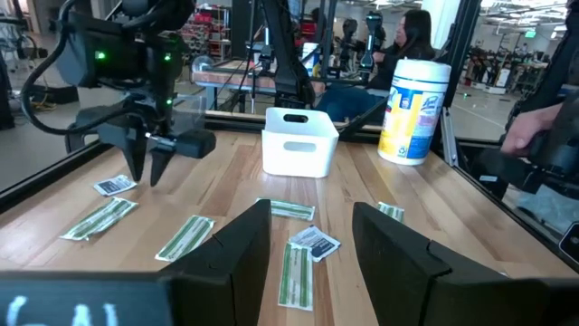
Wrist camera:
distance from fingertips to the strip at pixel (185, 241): 29.1 cm
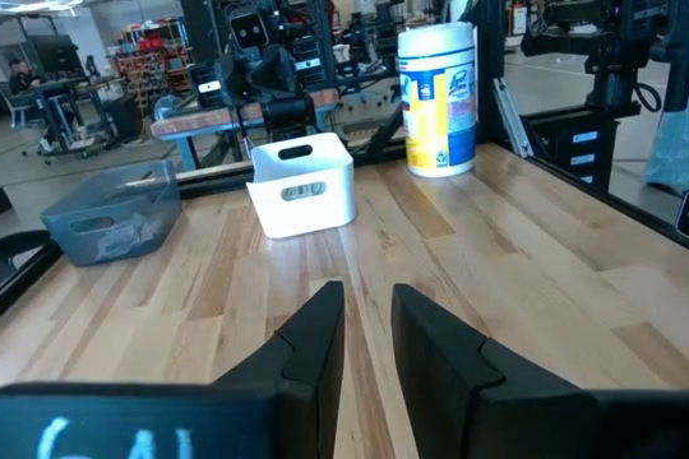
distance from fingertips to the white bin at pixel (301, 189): 41.5 cm
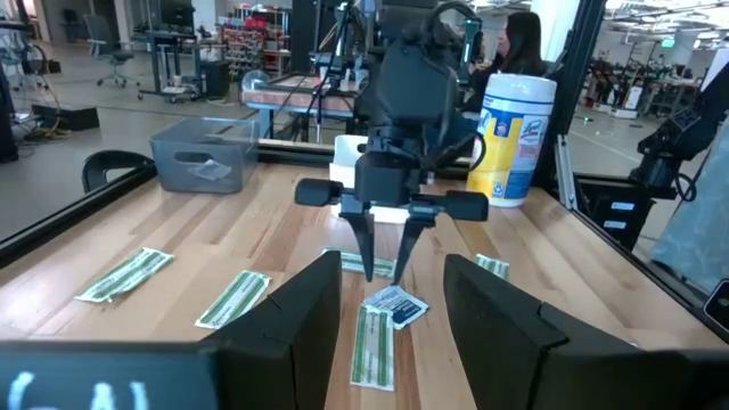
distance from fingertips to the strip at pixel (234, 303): 29.1 cm
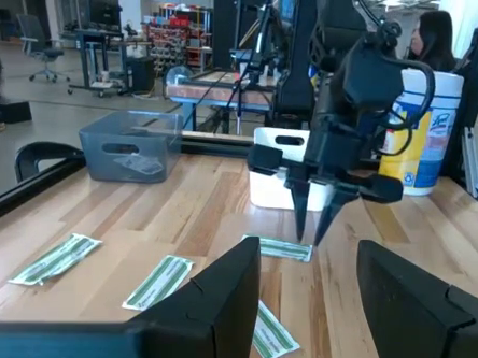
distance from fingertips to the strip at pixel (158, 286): 29.1 cm
